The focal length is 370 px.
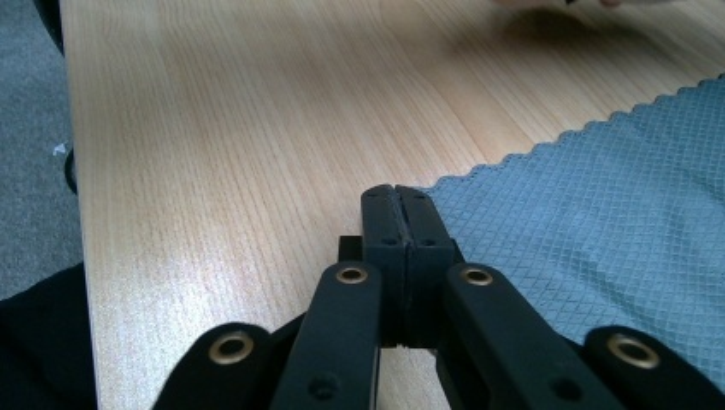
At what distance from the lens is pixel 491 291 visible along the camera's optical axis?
0.067 meters

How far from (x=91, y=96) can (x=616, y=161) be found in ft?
0.637

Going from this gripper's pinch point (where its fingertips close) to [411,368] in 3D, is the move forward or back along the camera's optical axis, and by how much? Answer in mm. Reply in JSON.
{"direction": "back", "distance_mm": 18}

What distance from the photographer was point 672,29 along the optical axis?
7.21 inches

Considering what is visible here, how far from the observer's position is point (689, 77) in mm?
166

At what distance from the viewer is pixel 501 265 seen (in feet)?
0.372

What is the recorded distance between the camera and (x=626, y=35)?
178mm

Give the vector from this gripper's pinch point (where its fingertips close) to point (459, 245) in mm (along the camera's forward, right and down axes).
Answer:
(3, 22, 4)

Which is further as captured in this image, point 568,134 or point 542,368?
point 568,134

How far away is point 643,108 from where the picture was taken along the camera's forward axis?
0.501 feet

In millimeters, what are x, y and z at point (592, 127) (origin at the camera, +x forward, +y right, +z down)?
(145, 91, -31)

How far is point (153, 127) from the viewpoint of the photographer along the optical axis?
0.129 m

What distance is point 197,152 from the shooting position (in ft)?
0.412

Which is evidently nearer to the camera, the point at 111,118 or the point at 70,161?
the point at 111,118

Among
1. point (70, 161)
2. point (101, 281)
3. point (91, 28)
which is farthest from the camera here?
point (70, 161)

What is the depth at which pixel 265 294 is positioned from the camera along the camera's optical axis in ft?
0.341

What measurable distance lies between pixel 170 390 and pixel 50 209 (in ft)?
3.179

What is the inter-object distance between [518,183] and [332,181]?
0.065 m

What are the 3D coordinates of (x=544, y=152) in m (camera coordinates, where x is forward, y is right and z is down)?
(0.136, 0.068, -0.020)

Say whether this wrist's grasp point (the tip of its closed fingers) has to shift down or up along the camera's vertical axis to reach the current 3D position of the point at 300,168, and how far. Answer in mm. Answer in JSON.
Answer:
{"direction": "up", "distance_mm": 21}

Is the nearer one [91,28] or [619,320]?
[619,320]

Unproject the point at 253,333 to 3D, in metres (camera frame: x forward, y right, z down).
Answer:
(0.061, -0.018, 0.021)

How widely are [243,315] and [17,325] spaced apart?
11.3cm

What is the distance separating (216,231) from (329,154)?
0.045 m

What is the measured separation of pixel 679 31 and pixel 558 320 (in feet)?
0.570

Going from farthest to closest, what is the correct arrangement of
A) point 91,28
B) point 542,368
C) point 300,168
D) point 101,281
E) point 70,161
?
point 70,161 > point 91,28 > point 300,168 > point 101,281 > point 542,368

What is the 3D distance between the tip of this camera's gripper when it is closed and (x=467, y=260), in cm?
2.5
